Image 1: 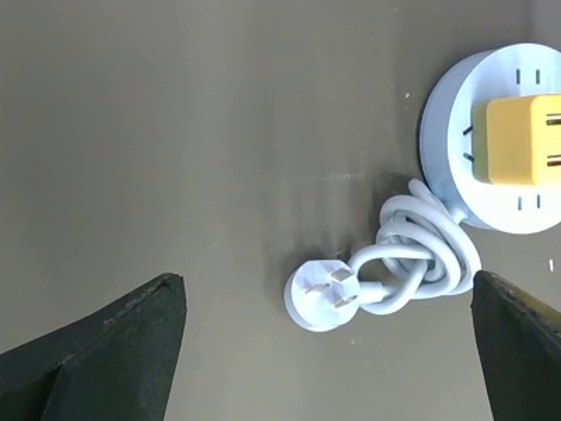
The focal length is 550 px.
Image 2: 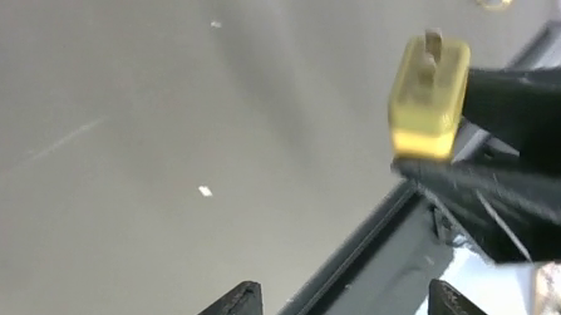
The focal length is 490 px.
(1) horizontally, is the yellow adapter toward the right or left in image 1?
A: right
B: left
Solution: A: right
